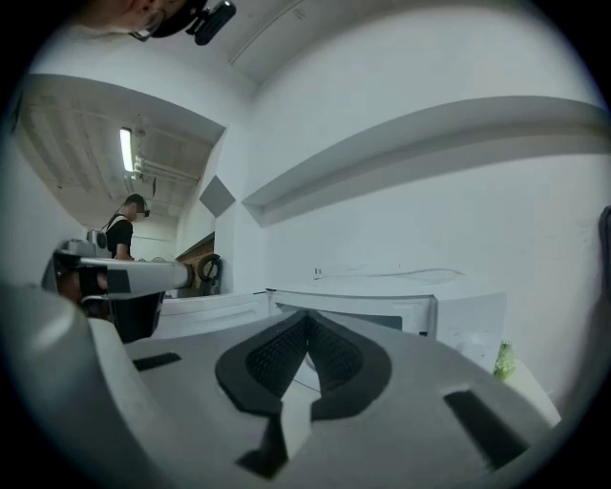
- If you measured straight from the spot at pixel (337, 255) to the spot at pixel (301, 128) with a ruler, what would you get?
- about 61.4 cm
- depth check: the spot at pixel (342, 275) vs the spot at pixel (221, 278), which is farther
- the spot at pixel (221, 278)
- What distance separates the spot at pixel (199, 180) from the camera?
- about 242.6 cm
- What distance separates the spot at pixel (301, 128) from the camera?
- about 58.4 cm
